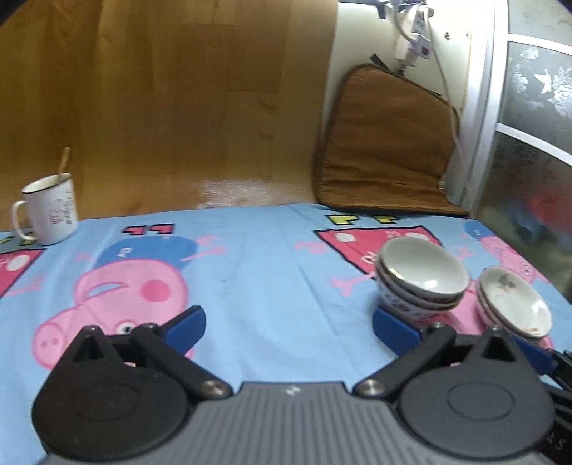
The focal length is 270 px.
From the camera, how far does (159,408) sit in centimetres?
4.7

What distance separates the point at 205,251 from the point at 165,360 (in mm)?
236

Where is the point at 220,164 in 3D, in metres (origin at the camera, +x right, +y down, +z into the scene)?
(-0.127, -0.142, 0.435)

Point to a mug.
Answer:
[49,209]

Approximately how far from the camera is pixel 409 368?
0.066 meters

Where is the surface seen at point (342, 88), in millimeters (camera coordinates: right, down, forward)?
(87, -283, 414)

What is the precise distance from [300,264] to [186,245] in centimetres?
13.8

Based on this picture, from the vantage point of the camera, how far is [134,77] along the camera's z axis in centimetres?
30.3

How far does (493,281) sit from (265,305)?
0.872 ft

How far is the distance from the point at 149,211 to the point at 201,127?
0.528ft

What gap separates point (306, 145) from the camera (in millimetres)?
470

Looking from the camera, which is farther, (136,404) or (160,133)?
(160,133)

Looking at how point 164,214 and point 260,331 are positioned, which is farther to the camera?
point 164,214

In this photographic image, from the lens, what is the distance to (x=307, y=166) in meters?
0.493

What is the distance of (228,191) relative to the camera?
0.442 meters

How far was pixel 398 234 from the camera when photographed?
1.274 ft

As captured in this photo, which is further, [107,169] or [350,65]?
[350,65]

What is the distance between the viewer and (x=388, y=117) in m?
0.460
